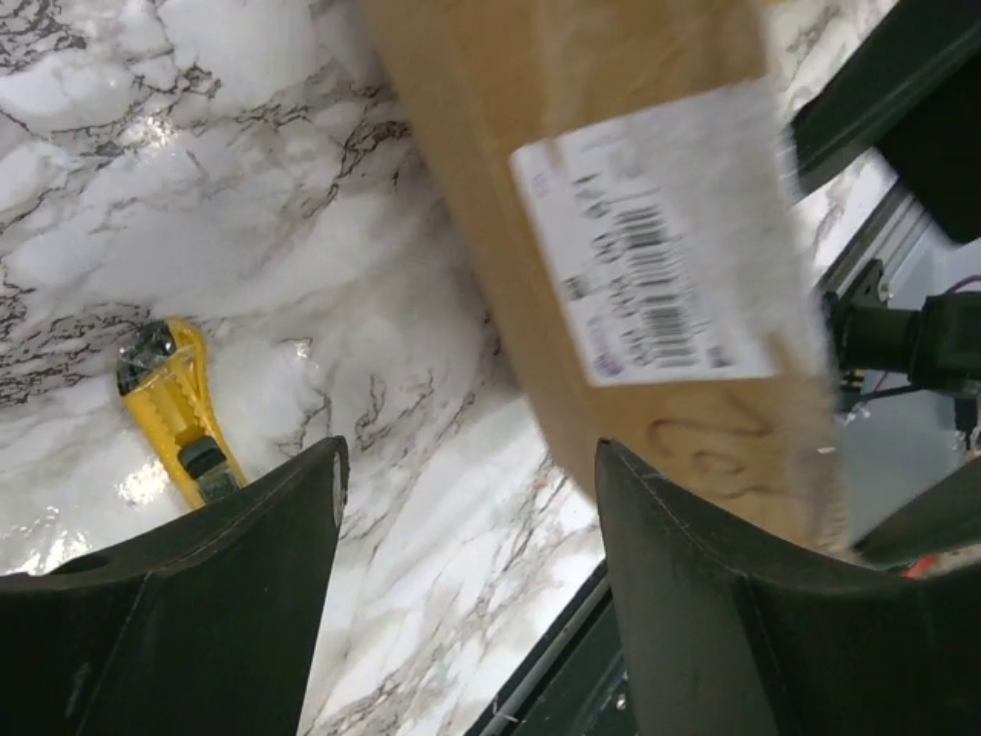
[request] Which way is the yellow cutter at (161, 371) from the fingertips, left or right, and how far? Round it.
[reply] 11 centimeters left
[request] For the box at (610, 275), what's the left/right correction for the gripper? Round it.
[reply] 4 centimeters right
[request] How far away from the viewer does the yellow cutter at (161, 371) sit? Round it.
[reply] 22 centimeters
